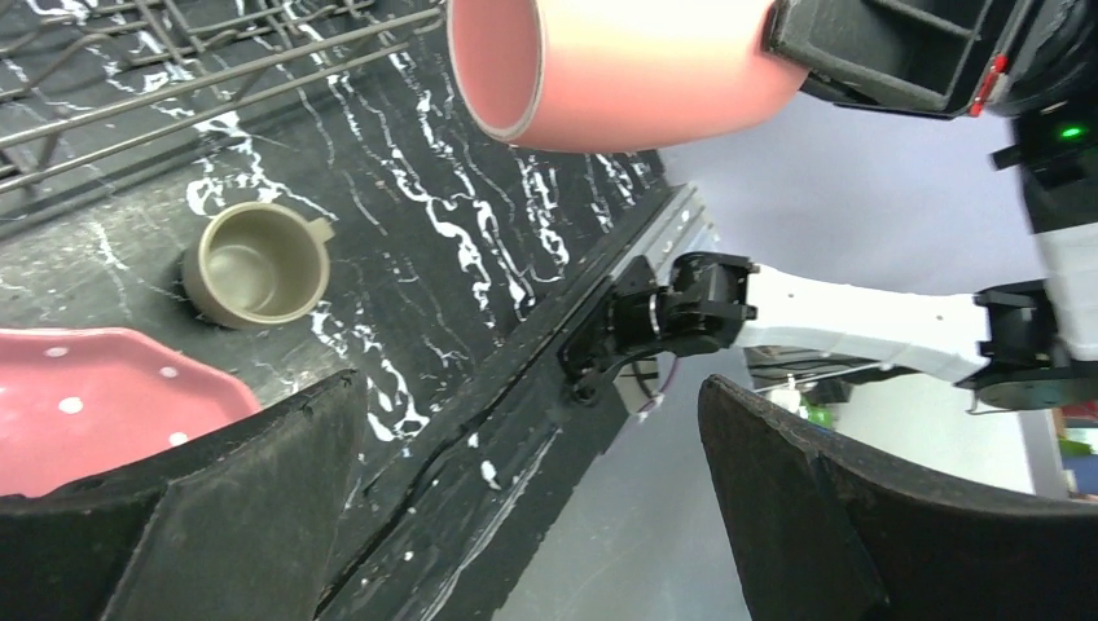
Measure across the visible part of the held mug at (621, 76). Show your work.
Actual span ≈ 11.7 cm
Edge pixels: (456, 76), (807, 76)
Apparent span = 807 - 456 = 351 px
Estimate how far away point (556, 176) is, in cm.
57.2
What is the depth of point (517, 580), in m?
0.45
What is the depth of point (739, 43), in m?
0.17
